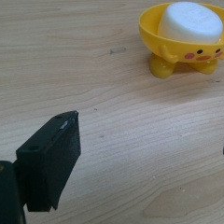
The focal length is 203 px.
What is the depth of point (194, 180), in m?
0.179
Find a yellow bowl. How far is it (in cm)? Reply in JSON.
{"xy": [177, 46], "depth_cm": 19.4}
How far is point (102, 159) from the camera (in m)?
0.177
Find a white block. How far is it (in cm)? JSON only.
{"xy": [191, 22], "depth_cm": 19.9}
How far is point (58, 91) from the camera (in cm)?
20.9
